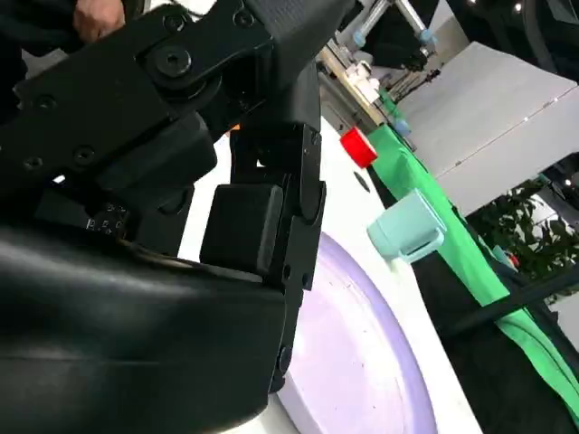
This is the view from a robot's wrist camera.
Input: What distance separates the point at (283, 417) from the camera?
a. 63 millimetres b. 202 millimetres c. 113 millimetres
Output: b
Input: Estimate the distance between the camera and the point at (343, 392).
a. 865 millimetres b. 468 millimetres c. 254 millimetres
Output: c
Input: the point at (308, 419) further than 400 millimetres from cam
a. No b. Yes
Output: a
